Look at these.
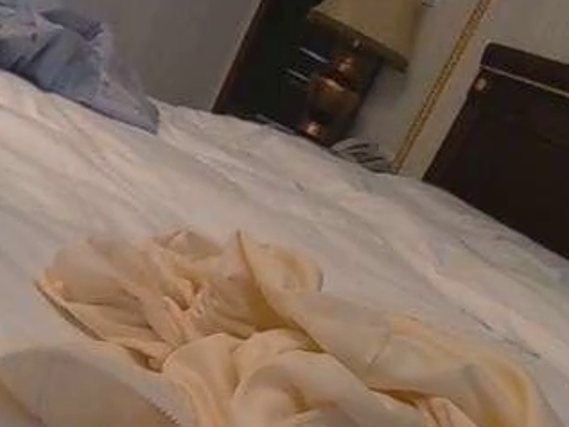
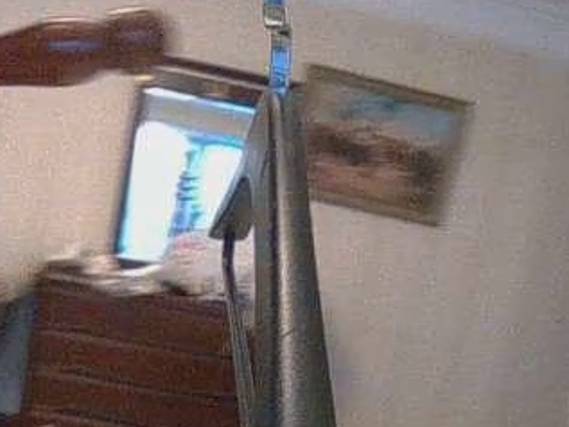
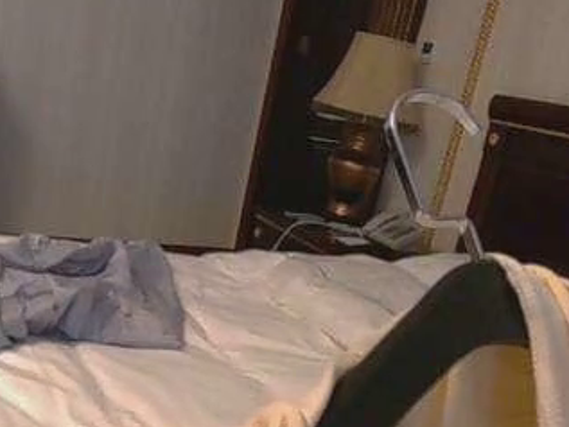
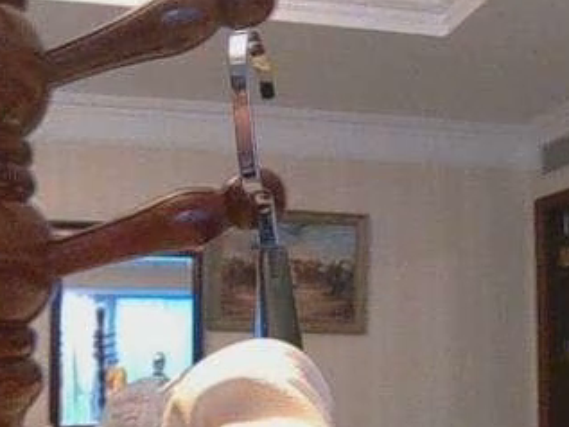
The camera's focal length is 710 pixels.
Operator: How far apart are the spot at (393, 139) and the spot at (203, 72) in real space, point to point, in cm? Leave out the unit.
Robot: 116.0
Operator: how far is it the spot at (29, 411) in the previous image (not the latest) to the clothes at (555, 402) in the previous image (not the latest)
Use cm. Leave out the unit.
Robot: 77.7
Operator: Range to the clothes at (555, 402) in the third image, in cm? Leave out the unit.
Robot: 29.7
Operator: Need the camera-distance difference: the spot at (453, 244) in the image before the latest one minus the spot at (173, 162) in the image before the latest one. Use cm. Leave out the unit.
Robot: -127.1
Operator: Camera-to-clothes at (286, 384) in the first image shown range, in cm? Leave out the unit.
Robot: 31.9
